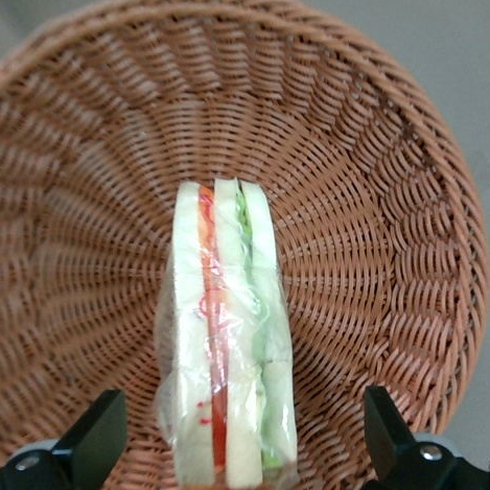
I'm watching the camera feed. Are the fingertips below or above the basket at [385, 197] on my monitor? below
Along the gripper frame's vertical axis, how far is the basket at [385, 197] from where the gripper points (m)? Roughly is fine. up: 0.07m
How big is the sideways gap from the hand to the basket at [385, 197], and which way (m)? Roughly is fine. right: 0.08m
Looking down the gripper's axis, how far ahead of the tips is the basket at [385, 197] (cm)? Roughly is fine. 9cm
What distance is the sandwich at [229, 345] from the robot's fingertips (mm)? 13mm
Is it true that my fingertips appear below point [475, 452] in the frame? no
